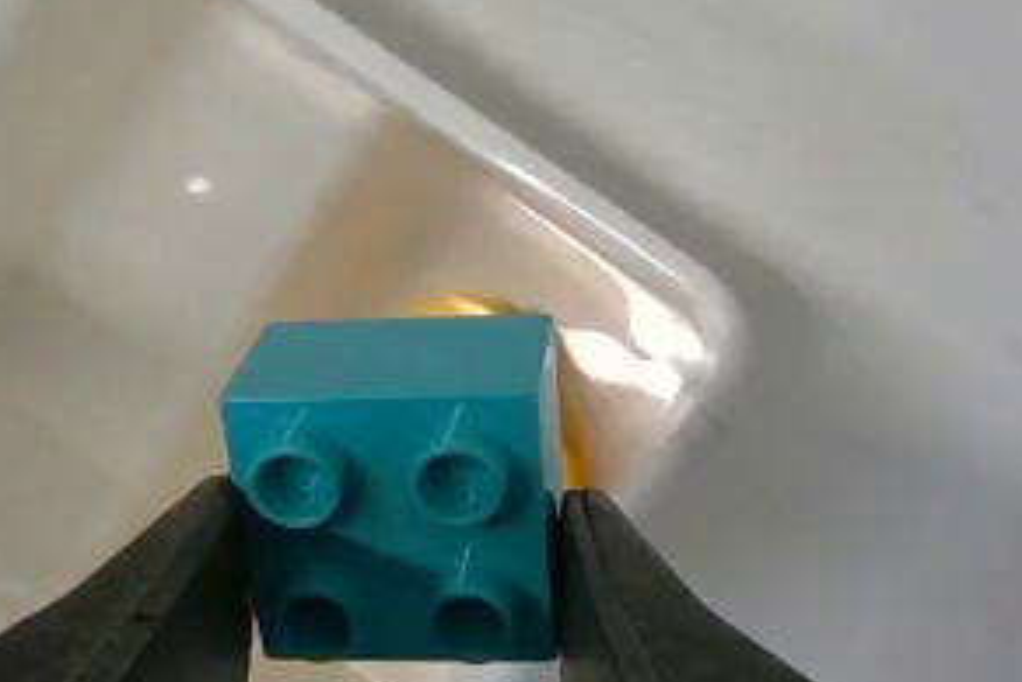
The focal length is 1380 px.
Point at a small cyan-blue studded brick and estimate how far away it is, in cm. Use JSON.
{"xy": [397, 456], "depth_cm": 13.2}
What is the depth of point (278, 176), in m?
0.357
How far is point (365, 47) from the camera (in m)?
0.257
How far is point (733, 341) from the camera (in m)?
0.316
